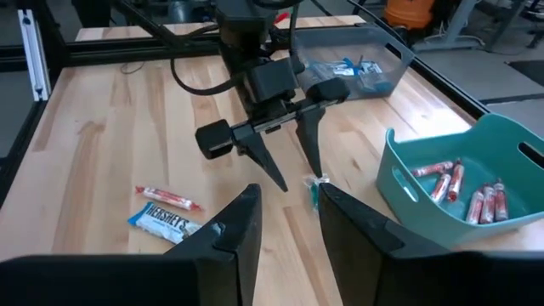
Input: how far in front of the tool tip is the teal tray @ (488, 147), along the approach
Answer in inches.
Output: It's 10.8 in.
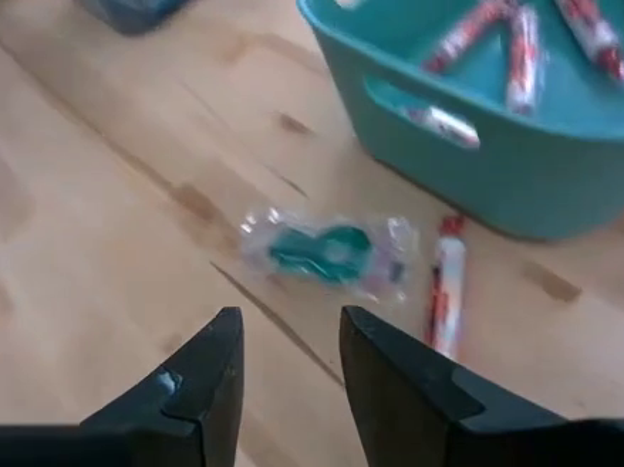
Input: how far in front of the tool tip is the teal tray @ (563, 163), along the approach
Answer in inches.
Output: It's 1.3 in.
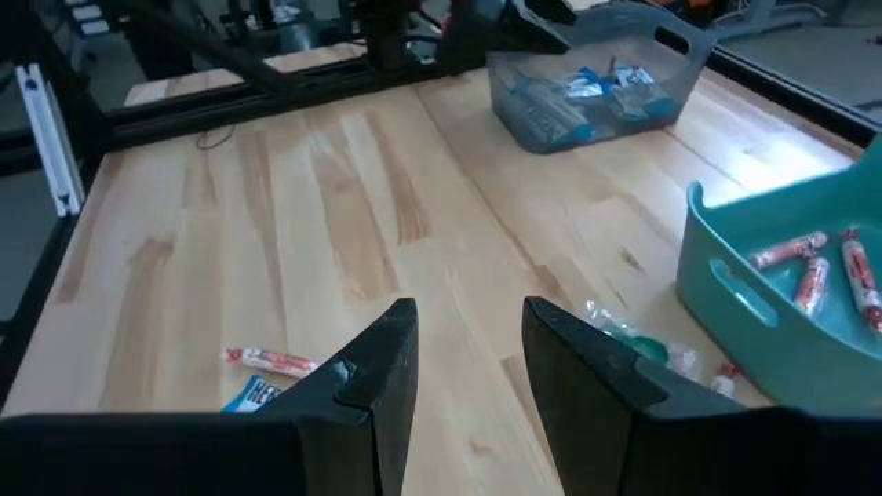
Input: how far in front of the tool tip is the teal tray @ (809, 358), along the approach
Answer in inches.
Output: It's 3.4 in.
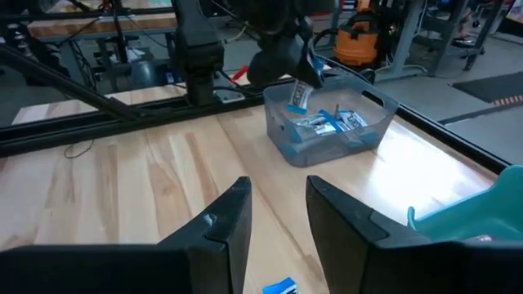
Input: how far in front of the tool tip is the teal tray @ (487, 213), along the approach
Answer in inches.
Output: It's 7.0 in.
